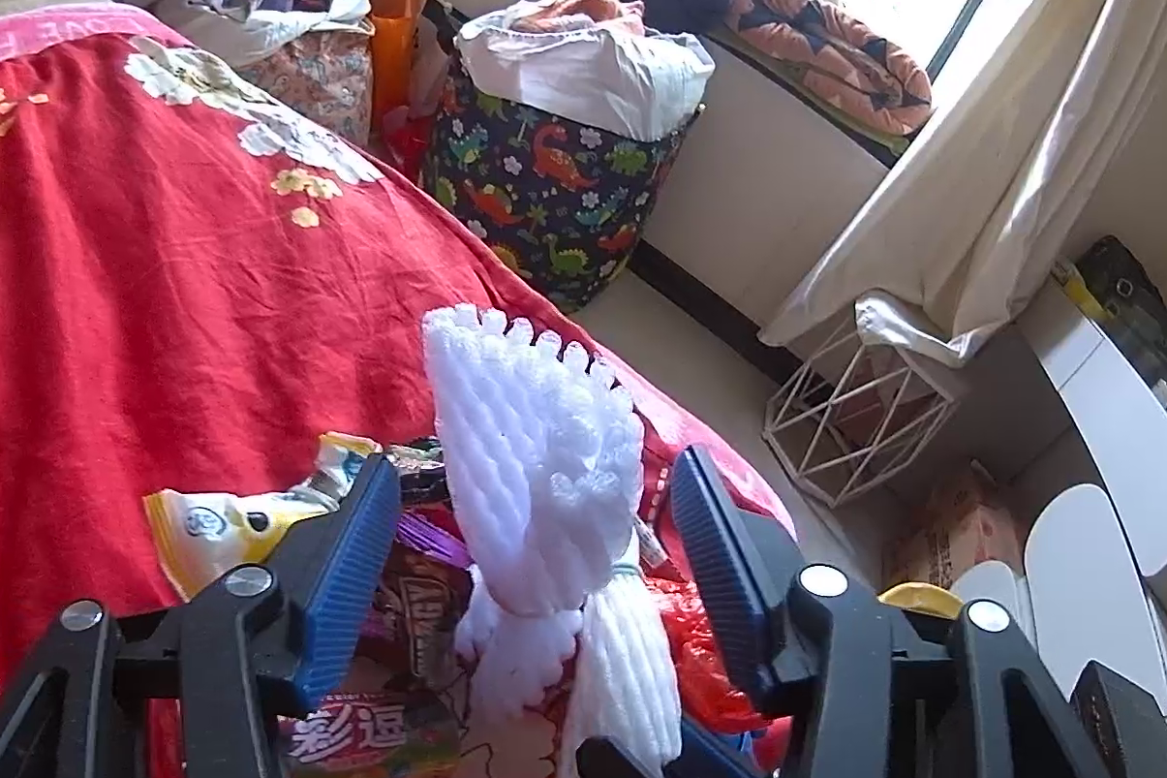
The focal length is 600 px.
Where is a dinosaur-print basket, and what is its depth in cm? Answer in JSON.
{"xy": [558, 195], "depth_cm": 114.2}
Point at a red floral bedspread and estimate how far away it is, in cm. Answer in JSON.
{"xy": [57, 278], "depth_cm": 20.8}
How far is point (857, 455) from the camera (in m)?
1.171
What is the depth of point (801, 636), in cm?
6.9
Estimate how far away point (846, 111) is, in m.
1.200
